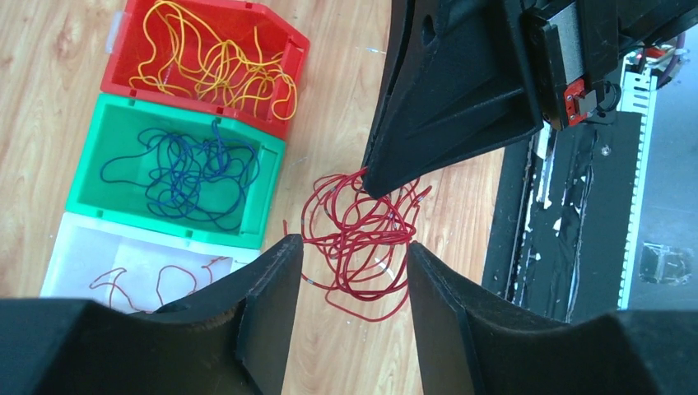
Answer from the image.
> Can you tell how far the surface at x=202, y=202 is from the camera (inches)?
About 16.1 in
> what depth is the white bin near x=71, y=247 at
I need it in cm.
About 33.9 cm
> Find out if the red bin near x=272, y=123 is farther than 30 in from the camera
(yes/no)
No
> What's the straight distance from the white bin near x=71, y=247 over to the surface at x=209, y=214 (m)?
About 0.130 m
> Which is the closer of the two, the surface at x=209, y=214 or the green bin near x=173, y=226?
The green bin near x=173, y=226
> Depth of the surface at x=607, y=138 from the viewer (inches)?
About 16.4 in
